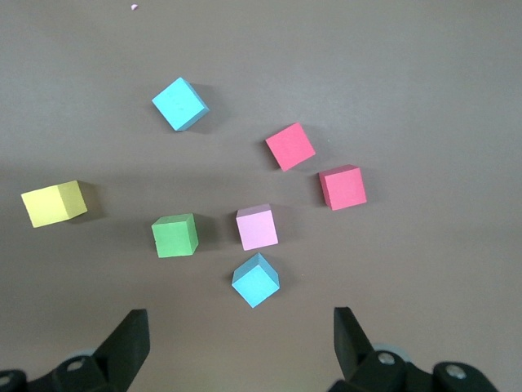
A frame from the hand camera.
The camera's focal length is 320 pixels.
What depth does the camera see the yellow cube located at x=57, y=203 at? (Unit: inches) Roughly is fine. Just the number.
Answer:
20
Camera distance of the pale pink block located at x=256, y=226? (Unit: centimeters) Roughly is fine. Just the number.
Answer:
53
